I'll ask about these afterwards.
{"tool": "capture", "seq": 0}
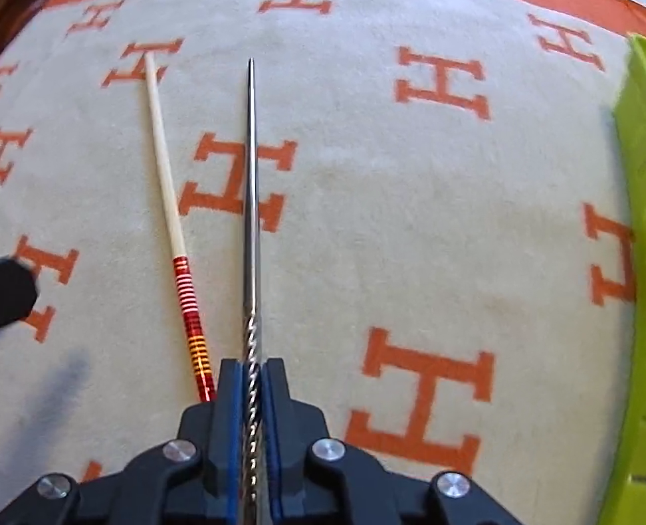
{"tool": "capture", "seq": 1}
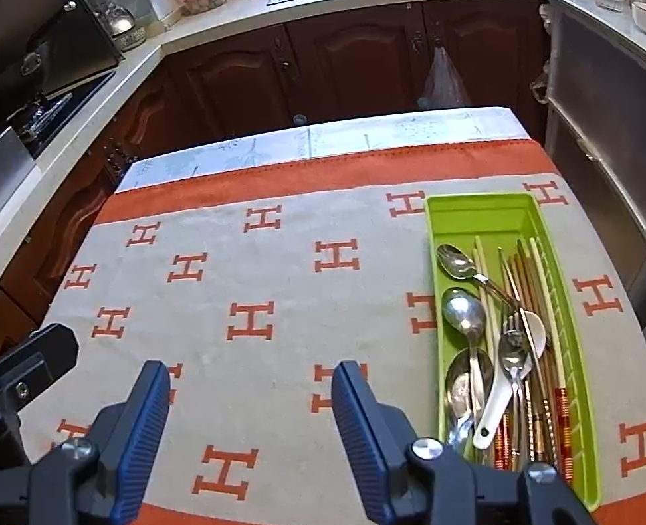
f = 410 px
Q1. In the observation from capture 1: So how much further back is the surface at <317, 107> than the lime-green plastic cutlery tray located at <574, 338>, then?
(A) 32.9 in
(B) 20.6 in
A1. (A)

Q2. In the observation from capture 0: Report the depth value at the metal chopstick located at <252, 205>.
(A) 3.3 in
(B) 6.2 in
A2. (B)

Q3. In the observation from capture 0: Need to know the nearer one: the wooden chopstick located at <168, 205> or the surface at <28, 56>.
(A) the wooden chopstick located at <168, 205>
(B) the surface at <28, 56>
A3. (A)

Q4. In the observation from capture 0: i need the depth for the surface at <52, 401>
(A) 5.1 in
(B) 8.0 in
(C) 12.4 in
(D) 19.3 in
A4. (A)

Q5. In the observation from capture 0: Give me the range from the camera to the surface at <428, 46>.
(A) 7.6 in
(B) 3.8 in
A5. (A)

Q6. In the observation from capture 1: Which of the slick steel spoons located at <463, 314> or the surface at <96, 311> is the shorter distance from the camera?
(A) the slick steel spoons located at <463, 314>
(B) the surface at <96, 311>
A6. (A)

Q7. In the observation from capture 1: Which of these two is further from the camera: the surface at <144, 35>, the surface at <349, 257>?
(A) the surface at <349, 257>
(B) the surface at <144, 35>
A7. (B)

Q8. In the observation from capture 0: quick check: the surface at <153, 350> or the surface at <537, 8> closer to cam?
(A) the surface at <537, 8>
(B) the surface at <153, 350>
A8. (B)

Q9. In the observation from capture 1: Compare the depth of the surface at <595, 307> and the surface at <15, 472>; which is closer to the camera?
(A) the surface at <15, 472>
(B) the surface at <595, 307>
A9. (A)

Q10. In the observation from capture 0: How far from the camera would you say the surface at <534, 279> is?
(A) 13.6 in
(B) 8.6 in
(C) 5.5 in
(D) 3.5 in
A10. (C)

